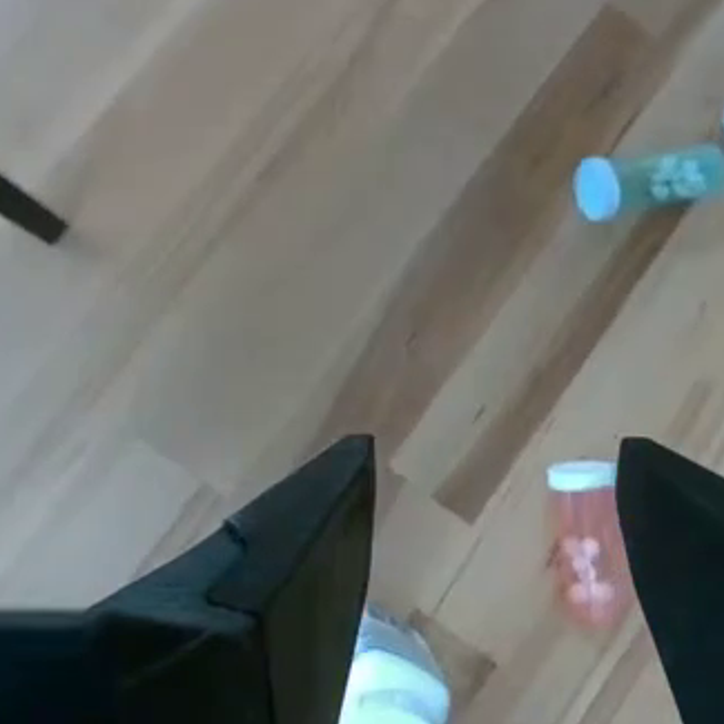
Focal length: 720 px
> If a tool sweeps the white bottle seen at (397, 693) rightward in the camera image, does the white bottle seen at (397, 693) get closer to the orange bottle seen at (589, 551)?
yes
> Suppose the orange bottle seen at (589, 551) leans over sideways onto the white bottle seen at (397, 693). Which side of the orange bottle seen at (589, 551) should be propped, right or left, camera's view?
left
